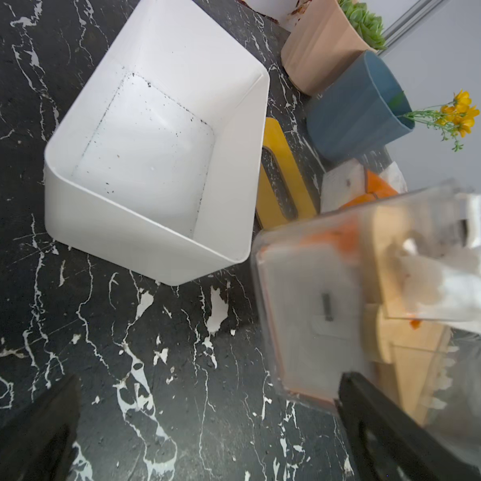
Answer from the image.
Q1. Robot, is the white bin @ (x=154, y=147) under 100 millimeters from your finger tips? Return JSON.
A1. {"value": false}

